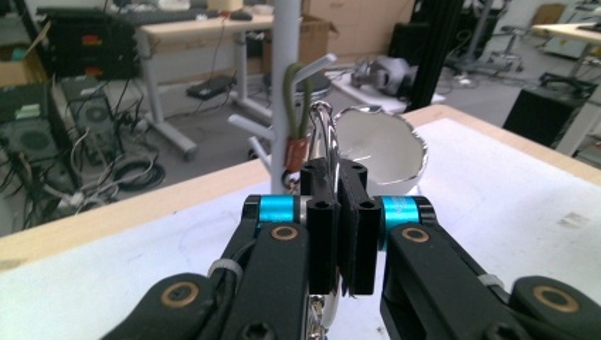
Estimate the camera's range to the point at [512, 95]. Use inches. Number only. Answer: 113
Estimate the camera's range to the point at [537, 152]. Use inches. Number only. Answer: 23
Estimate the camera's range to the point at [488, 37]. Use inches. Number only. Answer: 142
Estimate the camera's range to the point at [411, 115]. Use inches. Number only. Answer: 29
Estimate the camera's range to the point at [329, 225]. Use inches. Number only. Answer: 3
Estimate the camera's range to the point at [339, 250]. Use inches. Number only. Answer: 4
